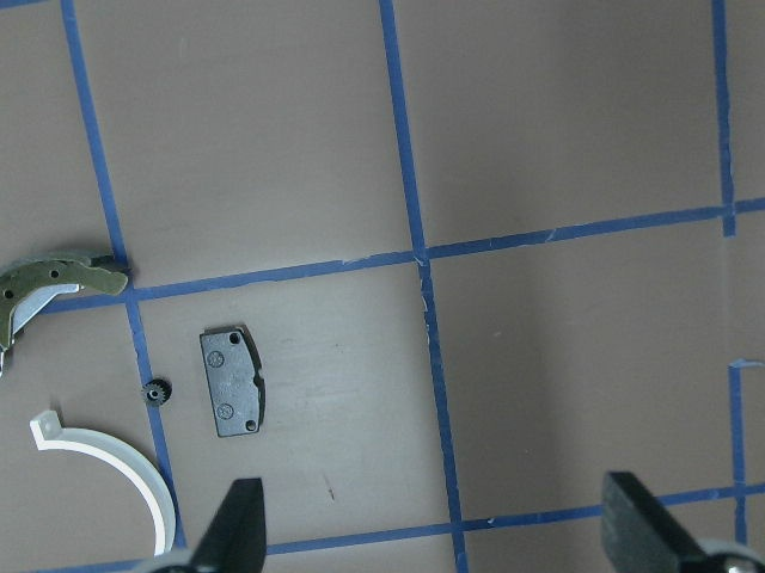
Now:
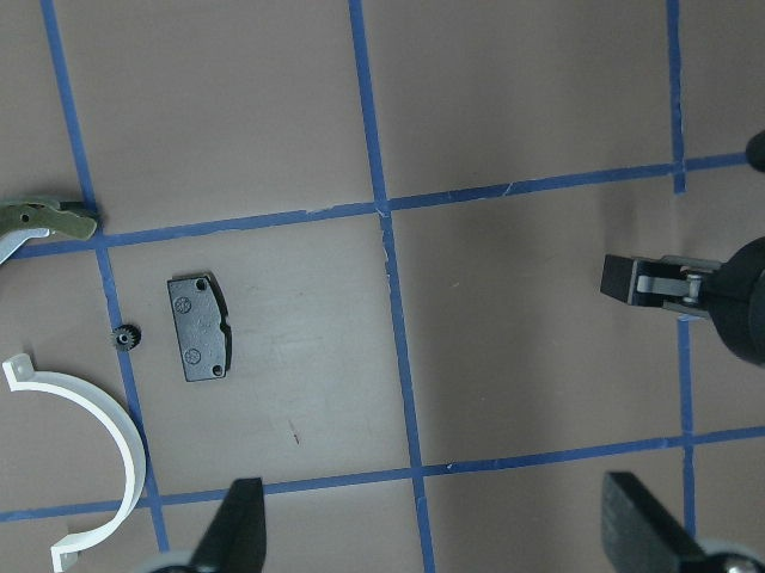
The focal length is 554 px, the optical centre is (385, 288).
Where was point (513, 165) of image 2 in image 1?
[555, 211]
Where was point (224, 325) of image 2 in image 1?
[257, 378]
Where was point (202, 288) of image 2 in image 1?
[235, 341]
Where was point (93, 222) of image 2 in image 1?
[124, 277]
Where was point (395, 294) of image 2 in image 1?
[434, 344]
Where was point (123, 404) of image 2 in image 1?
[153, 460]
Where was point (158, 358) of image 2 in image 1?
[189, 413]
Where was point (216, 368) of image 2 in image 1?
[249, 423]
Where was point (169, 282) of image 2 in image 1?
[201, 336]
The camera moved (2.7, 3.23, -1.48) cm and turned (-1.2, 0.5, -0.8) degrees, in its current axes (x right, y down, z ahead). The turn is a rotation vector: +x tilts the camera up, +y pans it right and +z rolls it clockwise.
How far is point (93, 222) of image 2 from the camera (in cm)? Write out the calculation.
Same point in image 1: (124, 277)
Lens distortion: small
Corrected for the turn = (124, 277) rotated by (1.2, -0.5, 0.8) degrees = (118, 262)
Disparity in y = 262 − 222 = 40 px
Pixels from centre = 262 − 288 = -26 px
Depth = (focal length × move down − pixels from centre × move ahead) / disparity = (554 × 3.23 − (-26) × (-1.48)) / 40 = (1789.42 − 38.48) / 40 = 1750.94 / 40 = 43.8 cm
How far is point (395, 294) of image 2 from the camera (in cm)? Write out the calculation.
Same point in image 1: (434, 344)
Lens distortion: small
Corrected for the turn = (434, 344) rotated by (1.2, -0.5, 0.8) degrees = (428, 333)
Disparity in y = 333 − 294 = 39 px
Pixels from centre = 333 − 288 = 45 px
Depth = (focal length × move down − pixels from centre × move ahead) / disparity = (554 × 3.23 − 45 × (-1.48)) / 39 = (1789.42 − (-66.6)) / 39 = 1856.02 / 39 = 47.6 cm
